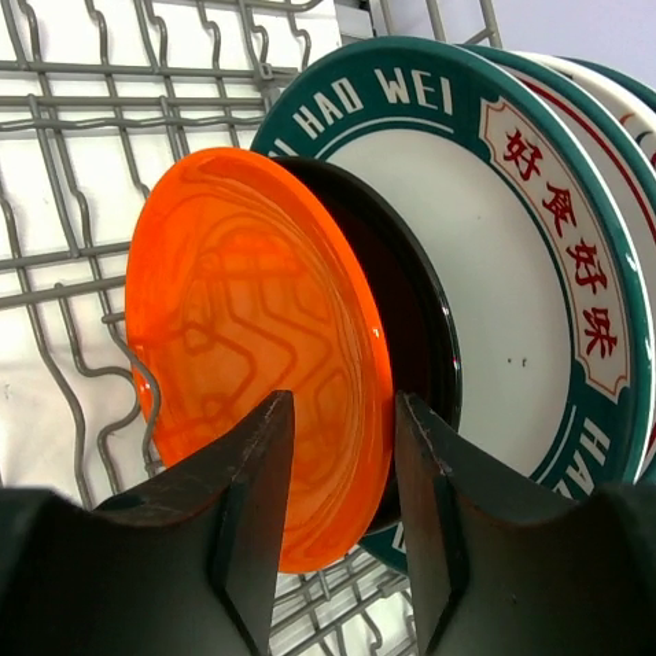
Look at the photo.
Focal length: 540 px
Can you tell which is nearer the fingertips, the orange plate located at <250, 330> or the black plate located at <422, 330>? the black plate
